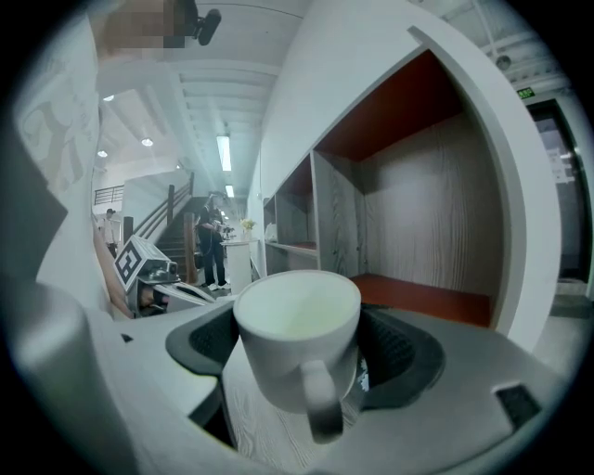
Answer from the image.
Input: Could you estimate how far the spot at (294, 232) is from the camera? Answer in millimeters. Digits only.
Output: 582
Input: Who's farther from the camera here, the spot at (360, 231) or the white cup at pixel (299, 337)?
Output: spot at (360, 231)
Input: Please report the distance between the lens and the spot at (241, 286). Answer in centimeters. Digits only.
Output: 173.3
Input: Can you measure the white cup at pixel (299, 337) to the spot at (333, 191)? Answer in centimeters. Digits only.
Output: 26.8
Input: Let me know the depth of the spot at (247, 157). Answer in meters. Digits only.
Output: 2.728
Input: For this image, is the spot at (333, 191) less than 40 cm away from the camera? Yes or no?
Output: Yes
